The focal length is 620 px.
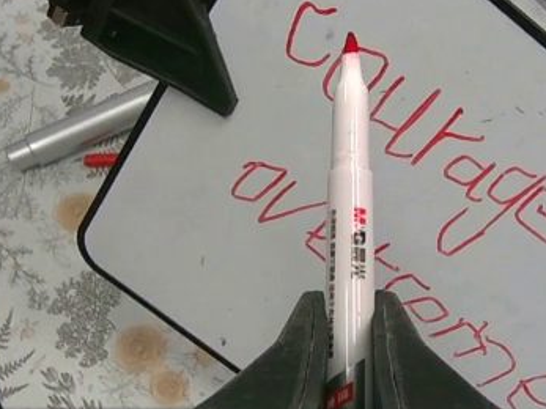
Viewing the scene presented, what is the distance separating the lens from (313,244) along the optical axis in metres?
0.378

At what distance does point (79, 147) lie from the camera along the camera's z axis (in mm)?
615

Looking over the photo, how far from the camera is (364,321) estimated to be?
118 millimetres

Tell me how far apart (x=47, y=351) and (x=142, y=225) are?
183 mm

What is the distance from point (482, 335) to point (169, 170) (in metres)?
0.217

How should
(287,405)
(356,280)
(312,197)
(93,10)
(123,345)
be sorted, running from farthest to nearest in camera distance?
(123,345), (312,197), (93,10), (356,280), (287,405)

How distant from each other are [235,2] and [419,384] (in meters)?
0.289

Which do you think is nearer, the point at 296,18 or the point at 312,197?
the point at 296,18

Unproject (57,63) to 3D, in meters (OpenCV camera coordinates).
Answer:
(-0.221, -0.146, 0.683)

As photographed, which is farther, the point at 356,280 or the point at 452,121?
the point at 452,121

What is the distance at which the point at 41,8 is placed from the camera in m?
0.723

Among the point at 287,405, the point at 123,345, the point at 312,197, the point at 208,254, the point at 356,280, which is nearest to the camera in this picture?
the point at 287,405

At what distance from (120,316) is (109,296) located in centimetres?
2.2

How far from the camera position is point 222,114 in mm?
358

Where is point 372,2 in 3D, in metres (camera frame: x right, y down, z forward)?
(0.050, -0.102, 0.311)

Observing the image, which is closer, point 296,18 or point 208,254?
point 296,18

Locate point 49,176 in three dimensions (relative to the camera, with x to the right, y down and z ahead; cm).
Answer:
(-20.6, -2.5, 61.2)

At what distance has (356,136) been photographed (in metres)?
0.133

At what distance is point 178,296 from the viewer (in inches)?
16.97

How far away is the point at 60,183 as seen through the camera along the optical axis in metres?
0.609

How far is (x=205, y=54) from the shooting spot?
13.51 inches

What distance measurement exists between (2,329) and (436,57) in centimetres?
42.0

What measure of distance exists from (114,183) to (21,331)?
7.99 inches
